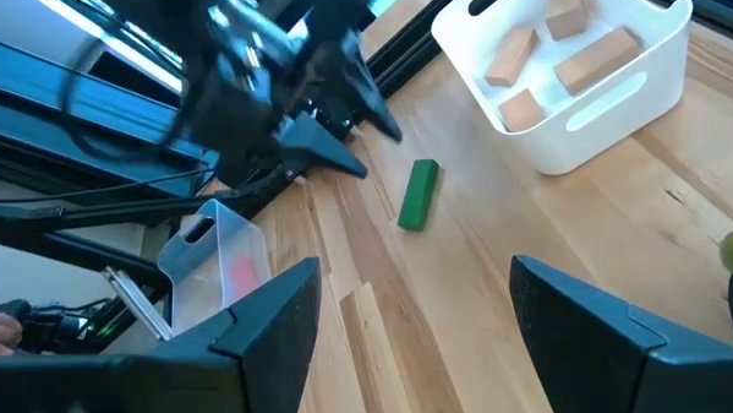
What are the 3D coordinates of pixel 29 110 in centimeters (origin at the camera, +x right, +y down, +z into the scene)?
(-205.4, -58.3, 247.3)

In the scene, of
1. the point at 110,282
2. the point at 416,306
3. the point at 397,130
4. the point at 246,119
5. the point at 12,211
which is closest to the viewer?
the point at 246,119

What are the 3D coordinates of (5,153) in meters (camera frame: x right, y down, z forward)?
(-2.106, -0.307, 2.373)

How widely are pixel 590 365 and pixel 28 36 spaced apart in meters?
3.67

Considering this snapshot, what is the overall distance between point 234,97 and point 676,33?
0.27 meters

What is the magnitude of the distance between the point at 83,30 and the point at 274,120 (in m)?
3.33

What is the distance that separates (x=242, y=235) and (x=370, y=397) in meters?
0.28

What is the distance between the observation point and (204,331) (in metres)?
0.07

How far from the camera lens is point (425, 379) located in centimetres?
33.2

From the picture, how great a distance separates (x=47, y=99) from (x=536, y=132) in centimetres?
312.3

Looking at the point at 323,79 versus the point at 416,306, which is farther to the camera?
the point at 416,306

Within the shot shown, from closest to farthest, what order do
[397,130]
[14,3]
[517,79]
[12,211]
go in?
1. [397,130]
2. [517,79]
3. [12,211]
4. [14,3]

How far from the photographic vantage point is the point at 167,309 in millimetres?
652

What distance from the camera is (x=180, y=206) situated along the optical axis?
1.865 ft

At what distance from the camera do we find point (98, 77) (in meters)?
2.88

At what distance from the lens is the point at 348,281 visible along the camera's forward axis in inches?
17.18

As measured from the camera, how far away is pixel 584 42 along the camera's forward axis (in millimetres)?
364

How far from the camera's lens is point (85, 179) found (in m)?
2.58

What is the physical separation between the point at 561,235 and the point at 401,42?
344 mm

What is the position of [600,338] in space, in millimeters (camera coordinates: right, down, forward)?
(41, 23, 68)

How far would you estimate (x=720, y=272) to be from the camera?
23.6cm

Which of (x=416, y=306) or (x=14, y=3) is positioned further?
(x=14, y=3)

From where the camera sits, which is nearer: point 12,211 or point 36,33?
point 12,211
